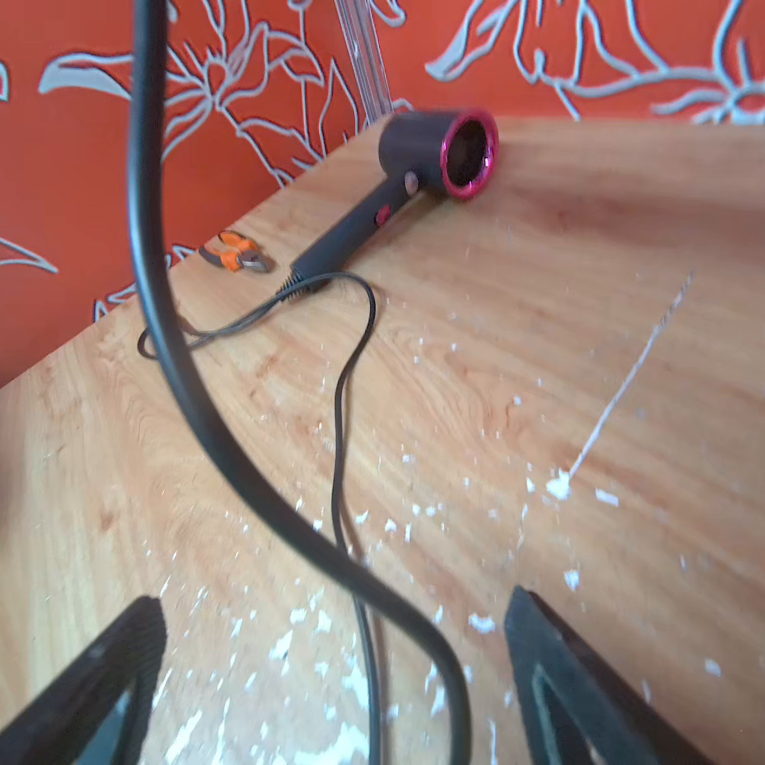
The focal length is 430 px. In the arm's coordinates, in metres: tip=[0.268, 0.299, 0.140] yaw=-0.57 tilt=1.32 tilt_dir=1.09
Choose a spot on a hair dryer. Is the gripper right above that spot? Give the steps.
Hair dryer: at (437, 150)
Going straight down, the gripper lands at: (444, 741)
Offset right in the image ≈ 0.079 m
Offset up in the image ≈ 0.400 m
Image right, in the arm's axes = (cos(yaw), sin(yaw)) = (cos(-0.57), sin(-0.57)) = (0.842, -0.540)
Image up, in the arm's axes = (-sin(yaw), cos(yaw)) = (0.540, 0.842)
Move = offset right × image right + offset up × image up = 0.079 × (0.842, -0.540) + 0.400 × (0.540, 0.842) = (0.283, 0.294) m
Target = tip + move = (0.268, 0.299) + (0.283, 0.294) = (0.551, 0.593) m
Distance to move = √(0.283² + 0.294²) = 0.408 m
Lined up (within 0.02 m)? 0.408 ≥ 0.02, so no
